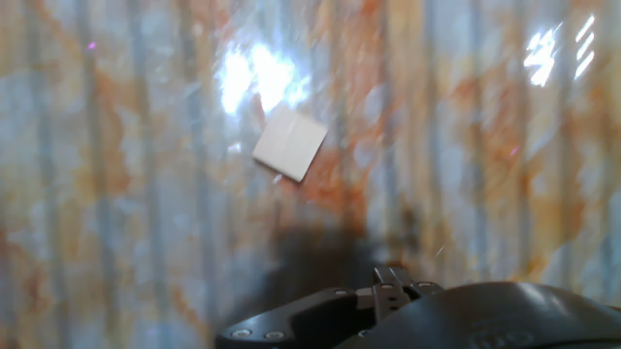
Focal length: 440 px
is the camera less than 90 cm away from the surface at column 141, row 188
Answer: Yep.
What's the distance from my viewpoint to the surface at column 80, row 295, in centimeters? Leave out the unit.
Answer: 40.7
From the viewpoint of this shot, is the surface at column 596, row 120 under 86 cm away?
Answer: Yep.
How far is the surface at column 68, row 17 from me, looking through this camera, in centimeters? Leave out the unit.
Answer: 39.3
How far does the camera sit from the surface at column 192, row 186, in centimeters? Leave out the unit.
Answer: 41.3
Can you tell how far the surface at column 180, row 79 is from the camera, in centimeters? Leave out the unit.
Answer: 40.5
